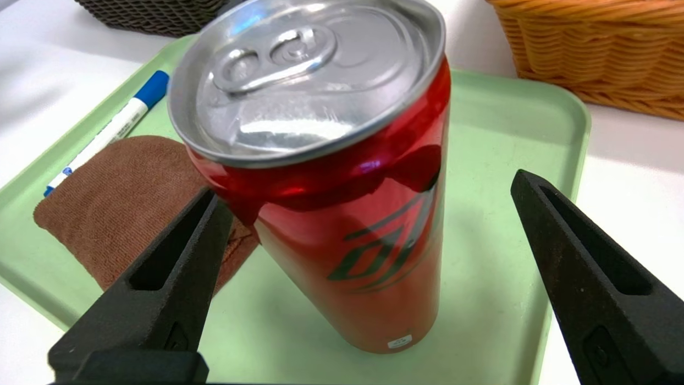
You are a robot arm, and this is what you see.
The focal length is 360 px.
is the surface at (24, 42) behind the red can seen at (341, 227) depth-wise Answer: Yes.
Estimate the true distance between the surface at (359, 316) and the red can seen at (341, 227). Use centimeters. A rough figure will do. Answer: My estimate is 6 centimeters.
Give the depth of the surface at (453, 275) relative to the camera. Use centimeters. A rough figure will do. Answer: Its depth is about 19 centimeters.
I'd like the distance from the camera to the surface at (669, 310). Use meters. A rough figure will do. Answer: Estimated at 0.07 meters.
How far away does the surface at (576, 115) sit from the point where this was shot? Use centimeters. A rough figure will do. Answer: Looks like 23 centimeters.
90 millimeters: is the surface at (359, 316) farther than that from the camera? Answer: Yes.
